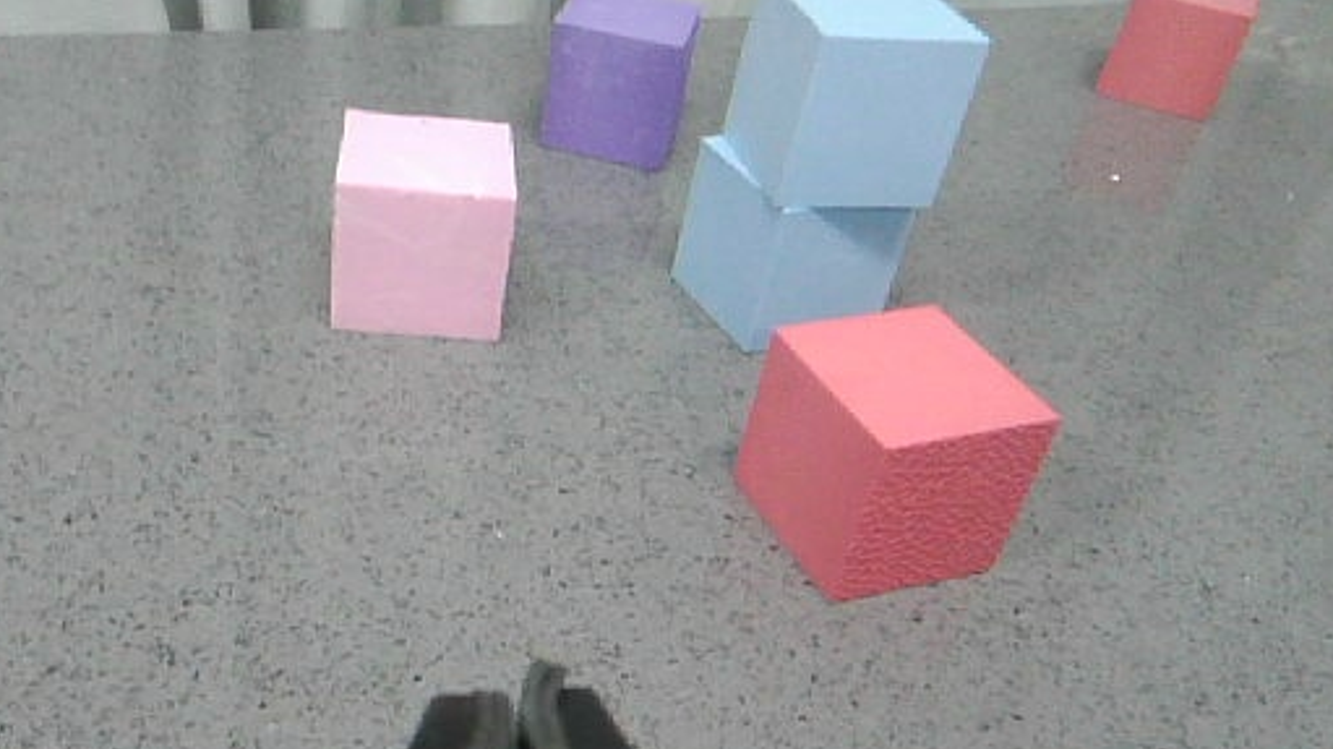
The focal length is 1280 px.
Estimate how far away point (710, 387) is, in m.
0.465
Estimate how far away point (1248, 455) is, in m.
0.469
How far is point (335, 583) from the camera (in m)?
0.369
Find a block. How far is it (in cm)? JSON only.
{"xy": [893, 447], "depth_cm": 34.7}
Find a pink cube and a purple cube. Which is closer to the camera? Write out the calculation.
Pink cube: at (1183, 30), depth ≈ 70.4 cm
Purple cube: at (622, 43), depth ≈ 56.6 cm
Depths: 56.6 < 70.4
Closer: purple cube
